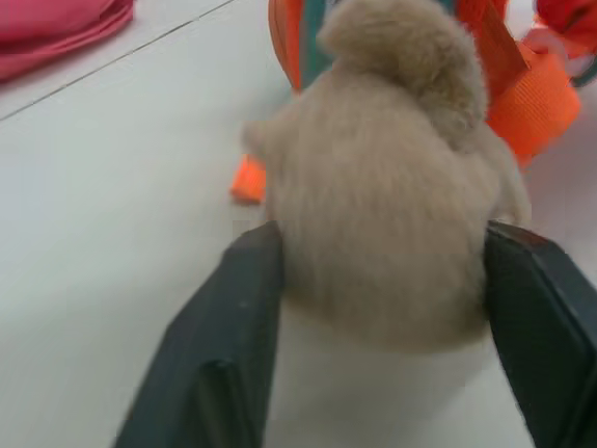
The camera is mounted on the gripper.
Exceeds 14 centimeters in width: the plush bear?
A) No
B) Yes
A)
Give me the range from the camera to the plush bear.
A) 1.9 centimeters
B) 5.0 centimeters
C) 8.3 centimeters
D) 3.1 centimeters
C)
